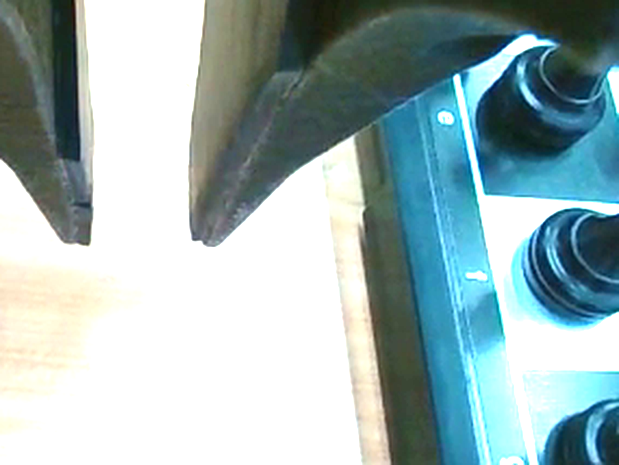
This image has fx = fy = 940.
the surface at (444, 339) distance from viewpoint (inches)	6.3
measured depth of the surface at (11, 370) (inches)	5.7
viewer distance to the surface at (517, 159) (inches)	7.1
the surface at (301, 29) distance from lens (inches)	2.9
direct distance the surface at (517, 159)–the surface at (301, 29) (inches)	4.5
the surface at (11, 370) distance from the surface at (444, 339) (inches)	2.8
